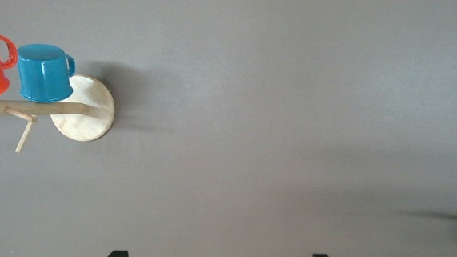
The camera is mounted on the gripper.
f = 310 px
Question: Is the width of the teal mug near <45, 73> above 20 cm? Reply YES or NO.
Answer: NO

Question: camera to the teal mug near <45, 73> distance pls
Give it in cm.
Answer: about 45.8 cm

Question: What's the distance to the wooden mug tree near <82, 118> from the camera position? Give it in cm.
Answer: about 60.7 cm

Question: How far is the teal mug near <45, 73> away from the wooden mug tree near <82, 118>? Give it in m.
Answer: about 0.159 m

